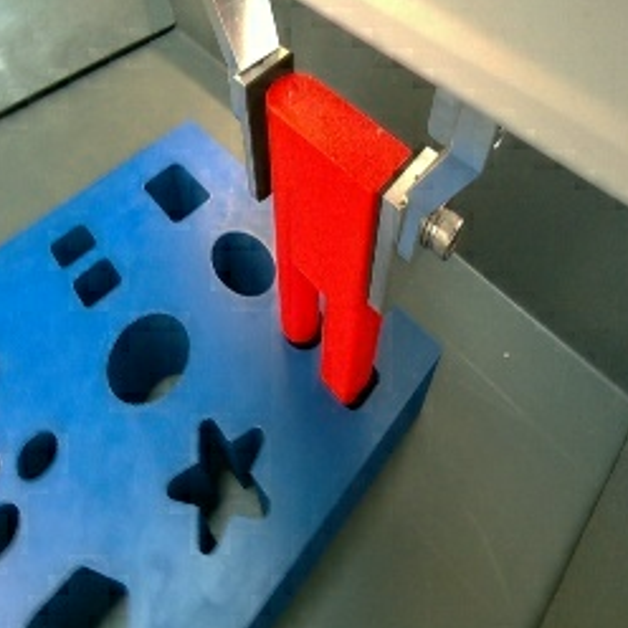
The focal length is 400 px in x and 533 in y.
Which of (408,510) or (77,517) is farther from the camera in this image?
(408,510)

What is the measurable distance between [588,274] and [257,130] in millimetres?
216

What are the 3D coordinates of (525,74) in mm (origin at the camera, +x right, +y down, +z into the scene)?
(35, -30, 66)

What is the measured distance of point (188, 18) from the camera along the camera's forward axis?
17.60 inches

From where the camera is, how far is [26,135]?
37.4 centimetres

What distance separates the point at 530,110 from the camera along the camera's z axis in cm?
6.7

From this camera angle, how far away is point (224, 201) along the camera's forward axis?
256 mm

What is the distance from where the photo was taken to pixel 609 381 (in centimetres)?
25.1

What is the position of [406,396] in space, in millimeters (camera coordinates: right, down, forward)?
(45, 30, 193)

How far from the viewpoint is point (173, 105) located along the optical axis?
15.59 inches

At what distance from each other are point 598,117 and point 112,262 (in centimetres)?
23.6

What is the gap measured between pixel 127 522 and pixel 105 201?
0.538ft

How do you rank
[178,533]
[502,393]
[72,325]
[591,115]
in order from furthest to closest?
[502,393]
[72,325]
[178,533]
[591,115]

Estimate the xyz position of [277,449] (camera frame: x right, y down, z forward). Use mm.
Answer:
(-17, 46, 179)

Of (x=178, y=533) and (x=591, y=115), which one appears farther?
(x=178, y=533)

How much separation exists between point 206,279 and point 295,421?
0.084 metres

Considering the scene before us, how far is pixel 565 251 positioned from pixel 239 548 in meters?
0.229

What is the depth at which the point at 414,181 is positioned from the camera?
0.107 metres

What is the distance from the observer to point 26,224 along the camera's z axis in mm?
317

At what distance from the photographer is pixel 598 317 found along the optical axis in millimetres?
245

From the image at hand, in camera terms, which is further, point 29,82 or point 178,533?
point 29,82

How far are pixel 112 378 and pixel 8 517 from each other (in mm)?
62

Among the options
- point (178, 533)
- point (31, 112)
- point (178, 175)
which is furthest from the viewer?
point (31, 112)
